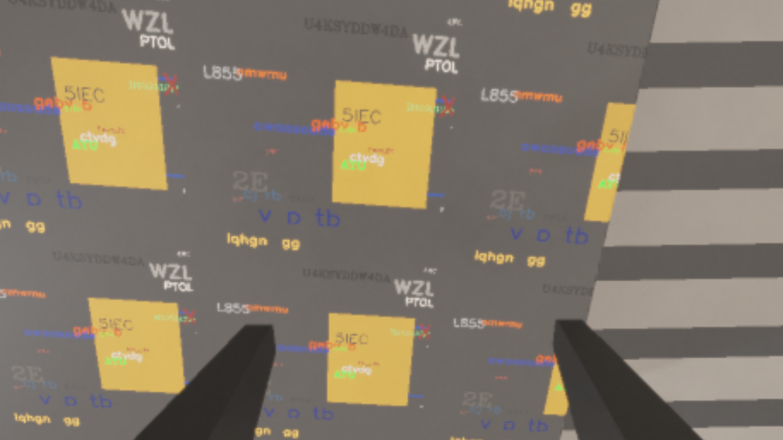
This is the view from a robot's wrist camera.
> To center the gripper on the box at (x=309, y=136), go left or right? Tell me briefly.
Left, as far as I can tell.
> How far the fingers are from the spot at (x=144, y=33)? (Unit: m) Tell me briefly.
0.095 metres.
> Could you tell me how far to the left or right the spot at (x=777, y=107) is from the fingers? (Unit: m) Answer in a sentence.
It's 0.126 metres right.
